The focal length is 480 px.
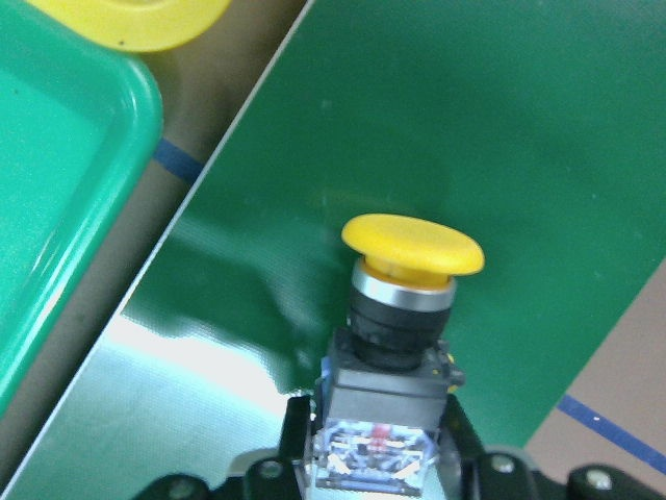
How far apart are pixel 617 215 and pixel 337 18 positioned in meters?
0.114

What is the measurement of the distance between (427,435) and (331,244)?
0.062 m

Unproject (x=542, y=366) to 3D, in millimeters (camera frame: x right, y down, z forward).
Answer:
(75, 42, 174)

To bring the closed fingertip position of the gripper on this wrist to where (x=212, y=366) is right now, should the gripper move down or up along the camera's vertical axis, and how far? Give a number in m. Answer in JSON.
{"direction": "up", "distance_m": 0.021}

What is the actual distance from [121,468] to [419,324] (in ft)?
0.362

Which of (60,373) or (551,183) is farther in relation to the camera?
(60,373)

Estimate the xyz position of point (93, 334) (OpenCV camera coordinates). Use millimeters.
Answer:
(-107, 37, 213)

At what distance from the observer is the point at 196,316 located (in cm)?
15.0

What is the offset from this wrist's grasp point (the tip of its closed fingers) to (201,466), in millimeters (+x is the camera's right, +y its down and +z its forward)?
(-57, 15, 3)

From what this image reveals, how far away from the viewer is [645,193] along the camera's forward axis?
0.543 ft

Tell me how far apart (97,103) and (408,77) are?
121 millimetres

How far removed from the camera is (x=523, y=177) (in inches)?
6.19

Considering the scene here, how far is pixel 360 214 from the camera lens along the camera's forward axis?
151mm

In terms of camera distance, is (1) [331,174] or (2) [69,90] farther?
(2) [69,90]

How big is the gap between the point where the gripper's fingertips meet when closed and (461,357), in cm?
3.9

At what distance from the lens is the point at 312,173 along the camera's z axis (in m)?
0.146

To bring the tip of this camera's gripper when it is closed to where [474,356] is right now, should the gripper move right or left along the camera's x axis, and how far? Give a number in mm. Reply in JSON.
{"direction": "right", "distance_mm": 37}

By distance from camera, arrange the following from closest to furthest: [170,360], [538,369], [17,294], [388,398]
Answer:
[388,398], [170,360], [538,369], [17,294]

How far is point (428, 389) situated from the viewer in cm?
13.2

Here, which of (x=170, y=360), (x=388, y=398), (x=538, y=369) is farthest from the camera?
(x=538, y=369)

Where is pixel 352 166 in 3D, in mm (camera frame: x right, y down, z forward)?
(5, -26, 147)

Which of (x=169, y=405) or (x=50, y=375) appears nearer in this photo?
(x=169, y=405)

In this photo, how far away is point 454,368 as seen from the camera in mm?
139

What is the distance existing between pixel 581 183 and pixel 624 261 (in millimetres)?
34

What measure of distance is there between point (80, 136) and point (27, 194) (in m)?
0.032

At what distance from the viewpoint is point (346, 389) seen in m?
0.130

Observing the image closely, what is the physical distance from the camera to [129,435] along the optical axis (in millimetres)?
156
